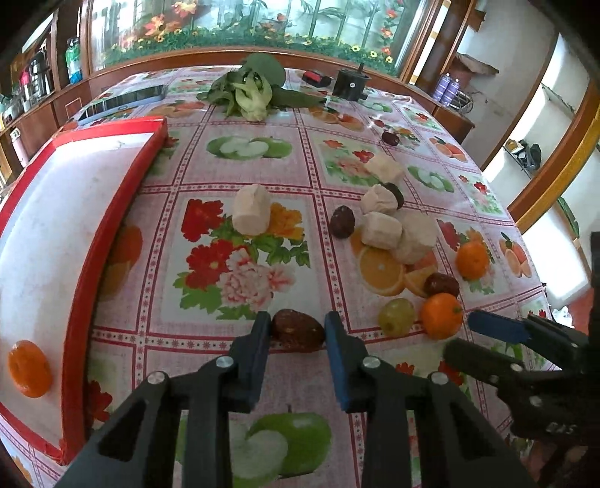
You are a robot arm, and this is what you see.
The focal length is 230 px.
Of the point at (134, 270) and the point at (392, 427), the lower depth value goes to the point at (392, 427).
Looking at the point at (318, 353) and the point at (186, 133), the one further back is the point at (186, 133).
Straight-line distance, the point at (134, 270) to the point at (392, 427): 15.8 cm.
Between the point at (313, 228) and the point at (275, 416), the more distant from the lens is the point at (313, 228).
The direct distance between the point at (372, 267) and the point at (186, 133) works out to 23.7 cm.
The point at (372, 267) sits 16.3 cm from the camera.
